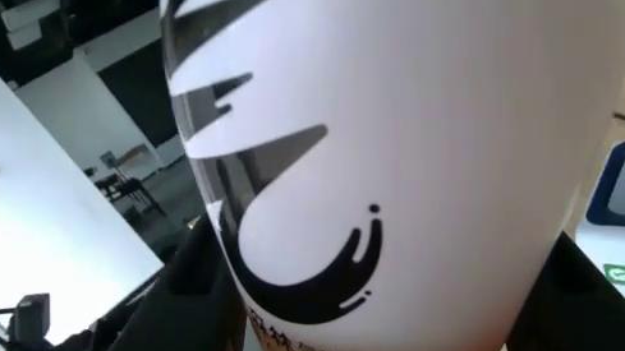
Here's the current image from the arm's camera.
**Measured from the camera, is point <437, 257> farther than point <15, 120>?**
No

**Say whether point <419, 337> is located less than 15 centimetres from the camera that shot this.**
Yes

**Seen from the camera, which is farther off, point <10, 285> or point <495, 194>?**
Point <10, 285>

**depth of point <398, 340>
(Unit: centimeters)**
7.0 centimetres

**Estimate the distance from the camera to point <496, 313>. (Unit: centimeters)**
7.3 centimetres

**how far is point <495, 194> from point <10, 285> in real life
(Unit: centimeters)**
355.6 centimetres

**Find the real distance, not the image one, between point <437, 257> and point <496, 313>. (Unit: centimeters)**
2.1 centimetres

**Estimate the real-world distance between point <398, 340> and point <419, 337>. (Unit: centimeters)**
0.4 centimetres

